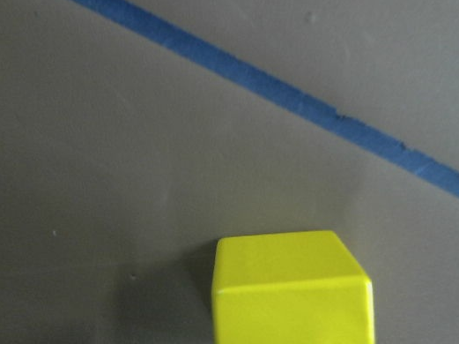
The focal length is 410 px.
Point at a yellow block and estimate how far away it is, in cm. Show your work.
Location: (293, 287)
Endpoints: (212, 287), (371, 287)
Span in the image = 371 - 212 = 159 px
Physical span ≈ 4.9 cm
Distance = focal length × physical span / span in the image = 410 × 4.9 / 159 = 12.6 cm
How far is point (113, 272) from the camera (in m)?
0.17
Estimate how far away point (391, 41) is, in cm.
16.9
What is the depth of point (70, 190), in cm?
17.1
